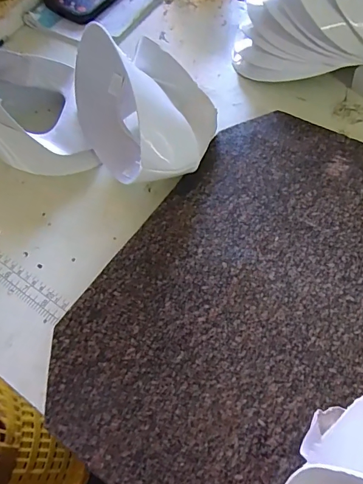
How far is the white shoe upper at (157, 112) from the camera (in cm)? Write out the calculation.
Opposite edges: (144, 36), (144, 181)
Physical span: about 13.6 cm
Span in the image = 181 - 36 = 145 px
Focal length: about 390 px
Distance from the camera = focal length * physical span / span in the image = 390 * 13.6 / 145 = 36.6 cm
